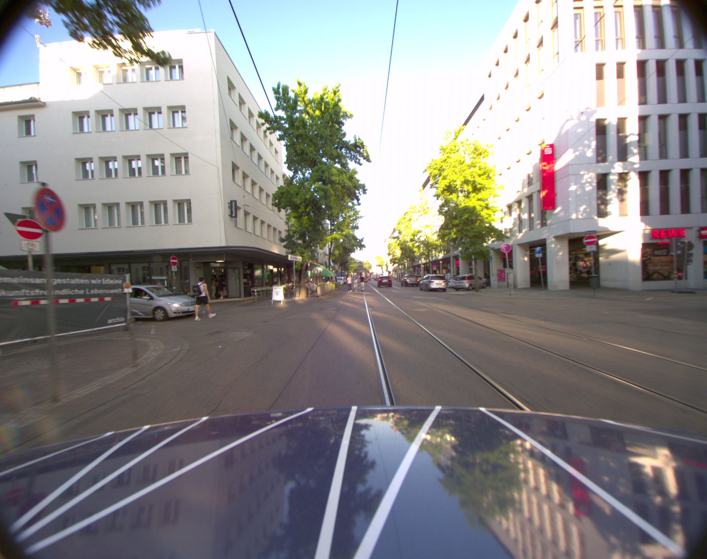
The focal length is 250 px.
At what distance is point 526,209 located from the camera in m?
20.0

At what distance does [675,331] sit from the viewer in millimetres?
6257

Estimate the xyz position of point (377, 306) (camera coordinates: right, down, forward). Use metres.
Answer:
(1.23, 1.33, 13.53)

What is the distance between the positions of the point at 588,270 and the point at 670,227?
4573 mm

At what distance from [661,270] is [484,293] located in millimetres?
10294

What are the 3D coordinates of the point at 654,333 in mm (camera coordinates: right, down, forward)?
(7434, 1259, 6152)

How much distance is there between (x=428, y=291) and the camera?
23.4 metres

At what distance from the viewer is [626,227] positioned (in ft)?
51.6

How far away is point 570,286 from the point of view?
1737 cm

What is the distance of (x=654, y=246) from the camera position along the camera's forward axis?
16.0 meters

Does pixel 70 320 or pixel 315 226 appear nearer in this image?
pixel 70 320

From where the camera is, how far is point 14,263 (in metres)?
17.3

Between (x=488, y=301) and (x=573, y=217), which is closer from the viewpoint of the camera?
(x=488, y=301)

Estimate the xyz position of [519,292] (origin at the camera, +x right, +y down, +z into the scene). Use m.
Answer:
(12.50, 0.76, 18.87)

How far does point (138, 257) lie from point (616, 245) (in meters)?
32.0

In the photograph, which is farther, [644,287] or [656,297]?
[644,287]

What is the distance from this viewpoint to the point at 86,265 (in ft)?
56.2

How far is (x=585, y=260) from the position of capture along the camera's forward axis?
19.0m

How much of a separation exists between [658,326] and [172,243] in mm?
23232

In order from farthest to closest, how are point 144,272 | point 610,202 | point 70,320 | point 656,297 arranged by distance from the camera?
point 144,272 > point 610,202 > point 656,297 > point 70,320

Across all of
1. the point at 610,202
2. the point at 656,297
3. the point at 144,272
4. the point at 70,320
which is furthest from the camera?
the point at 144,272

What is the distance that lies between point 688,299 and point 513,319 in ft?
38.6

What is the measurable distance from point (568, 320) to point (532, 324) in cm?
139
